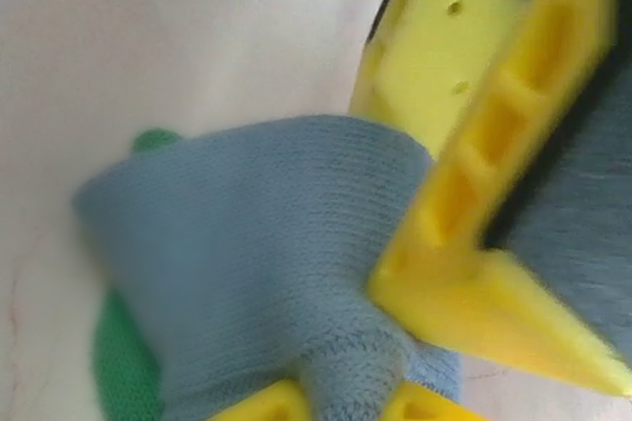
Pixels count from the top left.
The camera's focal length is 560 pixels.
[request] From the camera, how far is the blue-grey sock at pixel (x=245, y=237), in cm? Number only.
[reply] 9.6
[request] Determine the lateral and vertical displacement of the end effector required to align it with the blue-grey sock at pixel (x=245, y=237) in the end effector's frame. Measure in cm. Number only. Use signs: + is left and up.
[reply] 1.7, 2.6
